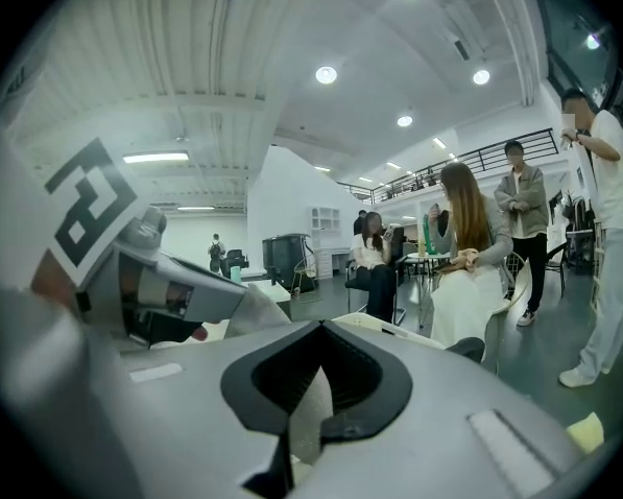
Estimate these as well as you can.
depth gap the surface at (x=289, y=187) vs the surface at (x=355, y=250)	2.24m.
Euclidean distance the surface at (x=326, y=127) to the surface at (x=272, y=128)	4.60m.
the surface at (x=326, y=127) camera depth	5.01m.
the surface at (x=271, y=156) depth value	3.64m.
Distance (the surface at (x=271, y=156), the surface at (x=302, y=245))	2.62m.
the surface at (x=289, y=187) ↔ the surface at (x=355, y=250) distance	2.93m.
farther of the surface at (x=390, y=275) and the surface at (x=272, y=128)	The surface at (x=272, y=128).
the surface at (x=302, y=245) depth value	2.78m.
